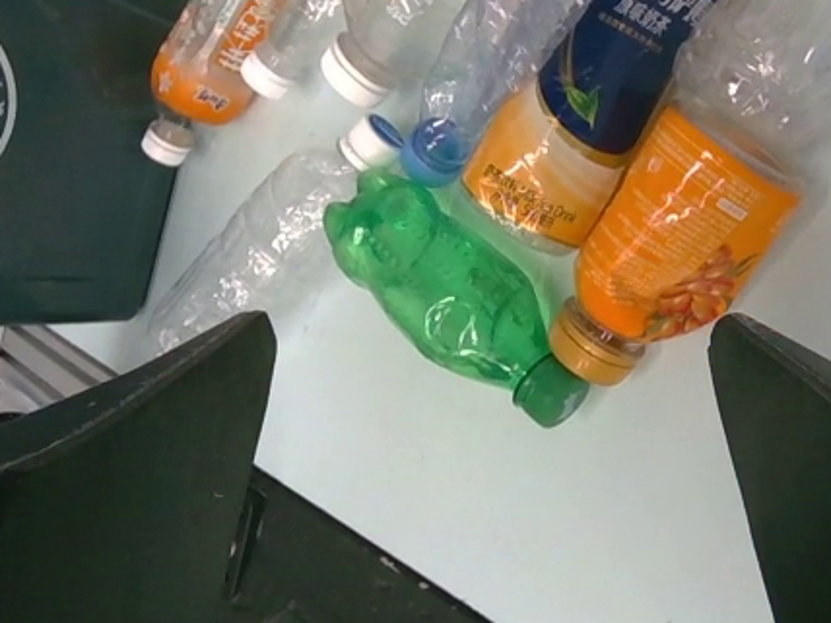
After going 20 centimetres forward, am I still short of the orange bottle at pixel (197, 74)? Reply YES or NO. YES
how much left or right till im lined up with the orange bottle at pixel (197, 74)
Roughly is fine. Write numbers in words. nineteen centimetres to the left
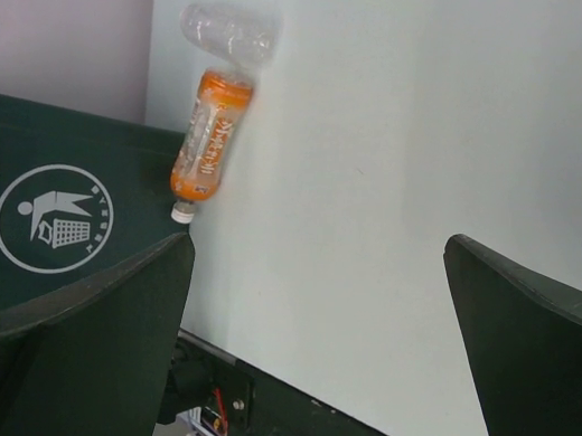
After going 30 centimetres forward, am I still short of the bottle at pixel (225, 89)? Reply YES or NO. YES
how much left or right till im lined up with the bottle at pixel (225, 89)
Roughly is fine. Write numbers in words. twelve centimetres to the left
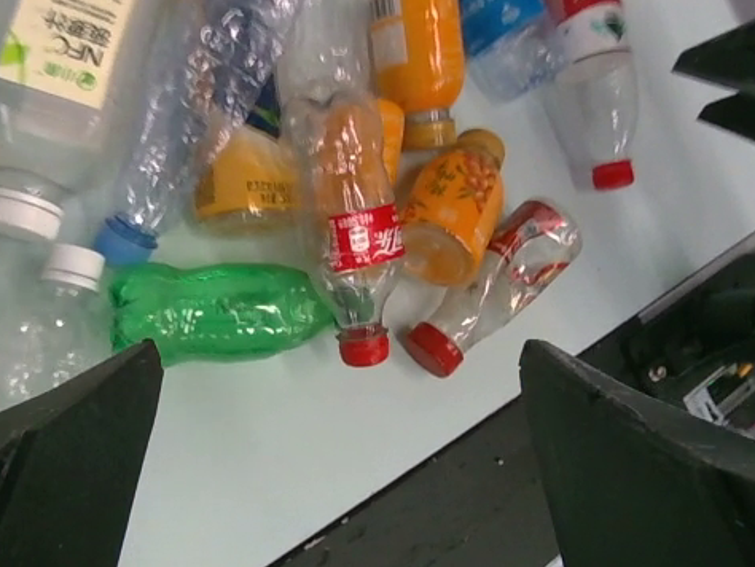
After going 29 centimetres forward, am I still short of the crushed red-capped bottle at pixel (535, 246)? Reply YES or NO. NO
how much left or right till im lined up with the crushed green bottle at pixel (231, 312)
Roughly is fine. Write numbers in words. six centimetres to the left
